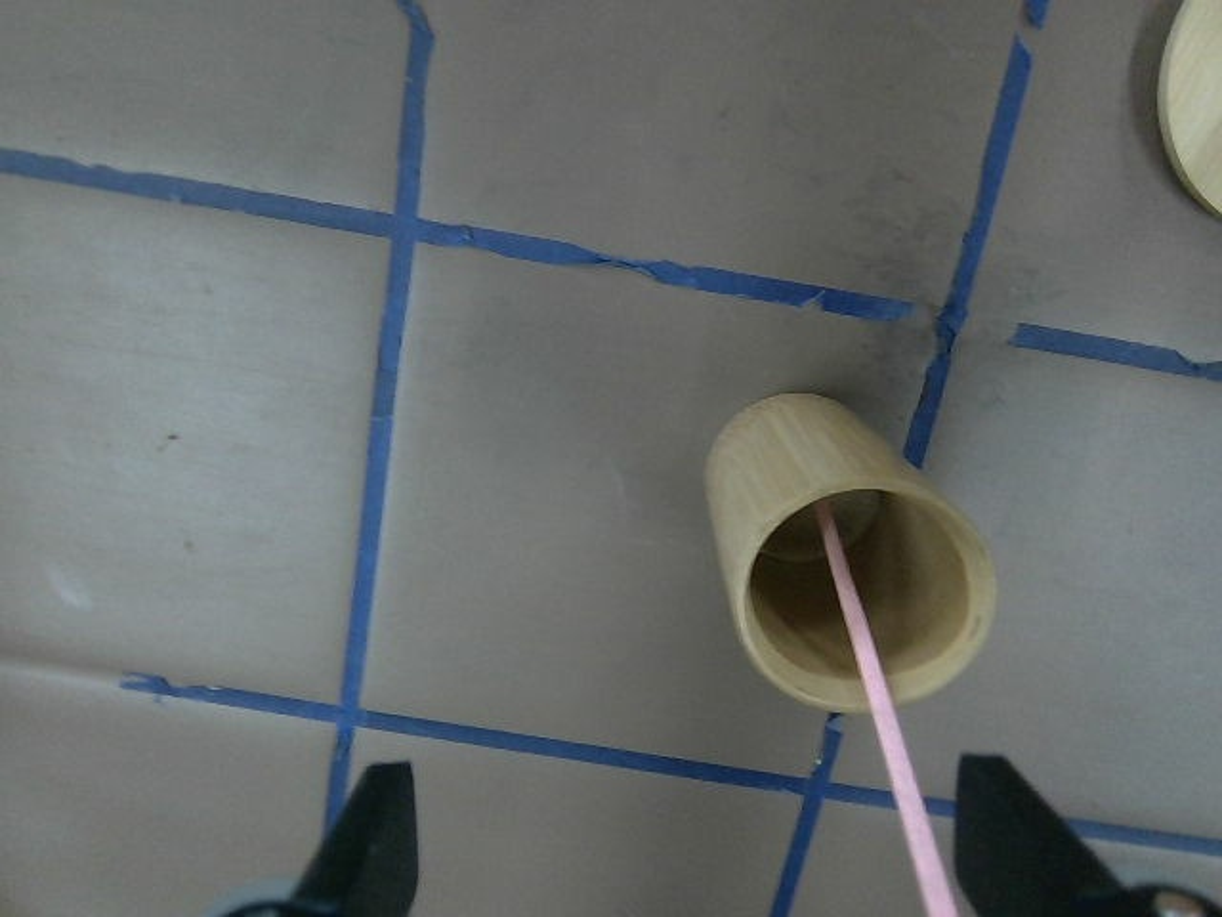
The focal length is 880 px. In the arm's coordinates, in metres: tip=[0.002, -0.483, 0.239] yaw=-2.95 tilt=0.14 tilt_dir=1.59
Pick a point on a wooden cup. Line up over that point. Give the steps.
Wooden cup: at (795, 449)
Spot straight below the gripper: (655, 463)
Error right in the picture ≈ 0.047 m
Error up in the picture ≈ 0.026 m
Picture right, in the arm's axes = (cos(yaw), sin(yaw)) = (cos(-2.95), sin(-2.95)) = (-0.982, -0.190)
Picture up, in the arm's axes = (-sin(yaw), cos(yaw)) = (0.190, -0.982)
Move = error right × picture right + error up × picture up = 0.047 × (-0.982, -0.190) + 0.026 × (0.190, -0.982) = (-0.041, -0.034) m
Goal = tip + move = (0.002, -0.483) + (-0.041, -0.034) = (-0.039, -0.517) m
Distance to move = √((-0.041)² + (-0.034)²) = 0.053 m
Lined up before the move (within 0.02 m)? 0.053 ≥ 0.02, so no
